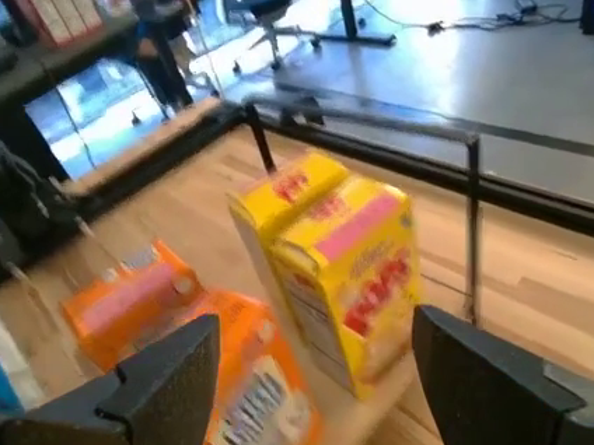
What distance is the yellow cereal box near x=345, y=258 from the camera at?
approx. 23.5 centimeters

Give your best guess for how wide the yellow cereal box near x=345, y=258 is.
approx. 8.4 centimeters

